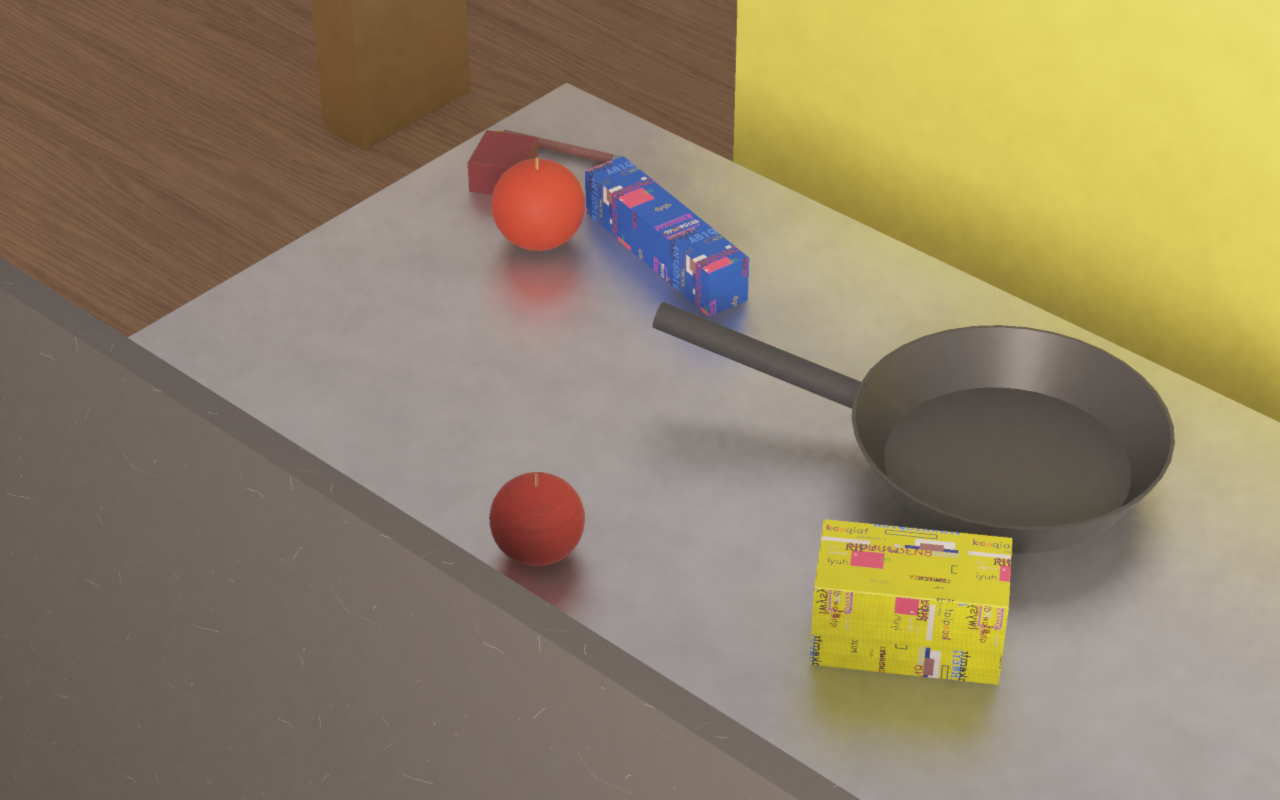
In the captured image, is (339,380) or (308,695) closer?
(308,695)

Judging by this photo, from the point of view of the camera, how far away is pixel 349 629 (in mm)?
1407

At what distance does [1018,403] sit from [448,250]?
1.657ft

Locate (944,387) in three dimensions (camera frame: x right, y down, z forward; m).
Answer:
(0.239, -0.010, 1.906)

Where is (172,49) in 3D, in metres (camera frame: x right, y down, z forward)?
(-0.693, -0.519, 3.601)

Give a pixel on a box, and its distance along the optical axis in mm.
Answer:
[911, 601], 1629 mm

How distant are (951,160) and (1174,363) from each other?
0.291 meters

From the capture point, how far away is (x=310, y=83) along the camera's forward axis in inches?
138.83

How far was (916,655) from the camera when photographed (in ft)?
5.446

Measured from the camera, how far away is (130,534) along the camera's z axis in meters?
1.546

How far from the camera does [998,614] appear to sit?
1625 millimetres

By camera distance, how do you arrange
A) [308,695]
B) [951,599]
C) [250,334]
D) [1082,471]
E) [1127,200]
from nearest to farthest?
[308,695], [951,599], [1082,471], [250,334], [1127,200]

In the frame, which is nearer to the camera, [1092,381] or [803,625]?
[803,625]

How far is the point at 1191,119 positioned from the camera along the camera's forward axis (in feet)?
7.025

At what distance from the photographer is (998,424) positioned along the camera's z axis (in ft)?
6.162

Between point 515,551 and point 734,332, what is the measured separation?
0.267 m

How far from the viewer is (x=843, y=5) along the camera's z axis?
2.360 meters

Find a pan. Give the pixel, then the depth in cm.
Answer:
[987, 426], 187.6 cm

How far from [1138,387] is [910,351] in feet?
0.577
